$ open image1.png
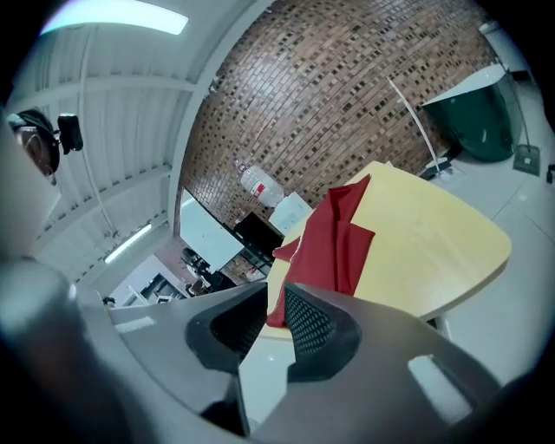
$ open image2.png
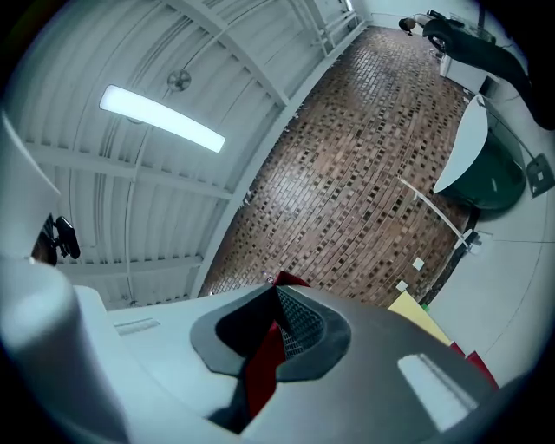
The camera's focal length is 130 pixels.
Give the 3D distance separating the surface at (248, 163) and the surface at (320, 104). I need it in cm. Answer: 140 cm
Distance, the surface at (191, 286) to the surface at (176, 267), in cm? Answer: 115 cm
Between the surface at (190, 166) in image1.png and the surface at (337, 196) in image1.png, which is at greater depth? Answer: the surface at (190, 166) in image1.png
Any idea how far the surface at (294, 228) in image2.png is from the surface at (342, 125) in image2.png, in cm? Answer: 131 cm
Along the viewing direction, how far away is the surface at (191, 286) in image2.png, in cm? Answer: 271 cm
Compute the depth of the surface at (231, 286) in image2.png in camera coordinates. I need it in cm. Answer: 188 cm
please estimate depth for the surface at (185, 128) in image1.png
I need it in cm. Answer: 145 cm
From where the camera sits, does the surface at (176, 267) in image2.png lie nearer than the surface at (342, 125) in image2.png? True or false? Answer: false
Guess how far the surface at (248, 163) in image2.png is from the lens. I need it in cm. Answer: 209 cm
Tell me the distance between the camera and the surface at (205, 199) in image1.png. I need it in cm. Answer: 203 cm
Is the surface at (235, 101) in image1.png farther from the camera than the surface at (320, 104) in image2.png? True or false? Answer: false
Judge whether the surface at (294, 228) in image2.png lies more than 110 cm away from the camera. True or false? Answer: true
